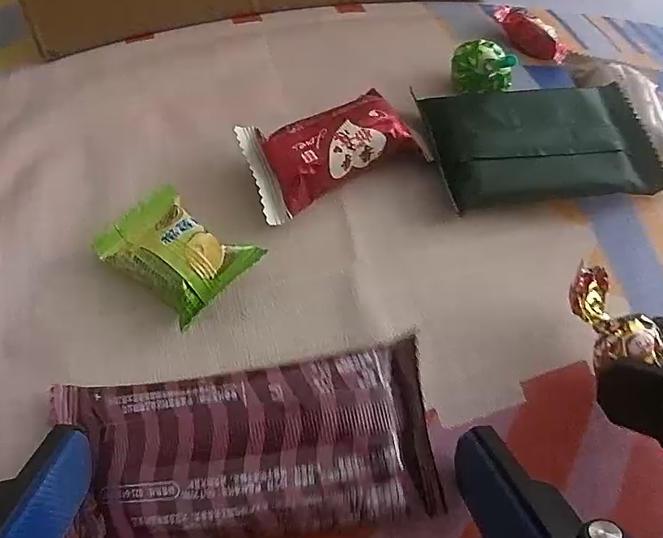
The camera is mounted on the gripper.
Estimate depth: the spot at pixel (355, 86).
7.4 inches
I'd like to know which is nearer the camera: the spot at pixel (660, 78) or the spot at pixel (419, 503).
The spot at pixel (419, 503)
farther from camera: the spot at pixel (152, 78) than the spot at pixel (101, 388)? (yes/no)
Yes
Determine whether the spot at pixel (462, 48) or the spot at pixel (206, 311) is closer to the camera.
The spot at pixel (206, 311)
Estimate the distance that separates the spot at pixel (462, 48) and the spot at pixel (206, 311).
5.6 inches
